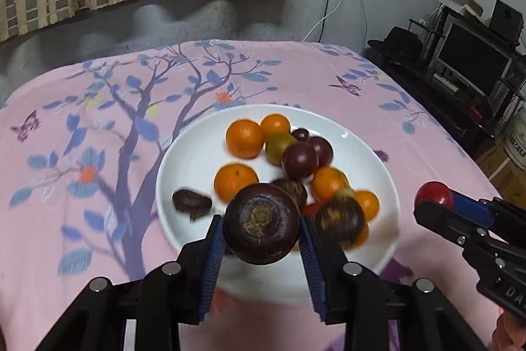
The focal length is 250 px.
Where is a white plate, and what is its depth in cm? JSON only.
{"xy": [191, 162], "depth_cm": 26.5}
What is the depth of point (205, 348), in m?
0.150
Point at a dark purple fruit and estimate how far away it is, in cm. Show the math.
Position in the image: (260, 217)
Edges: (258, 264), (264, 183)
Span in pixels = √((264 - 258)² + (264 - 183)²) = 81 px
Physical span ≈ 3.8 cm
Depth = focal length × physical span / span in pixels = 250 × 3.8 / 81 = 11.7 cm
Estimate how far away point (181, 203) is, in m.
0.213
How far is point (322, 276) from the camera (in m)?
0.076
